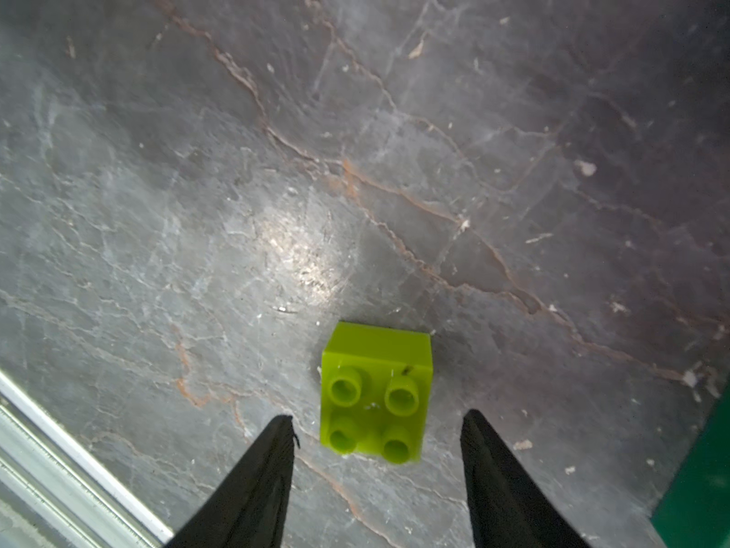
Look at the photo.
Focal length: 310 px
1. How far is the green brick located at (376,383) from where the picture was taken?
86 mm.
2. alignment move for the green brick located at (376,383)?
Roughly 0 mm right and 22 mm up.
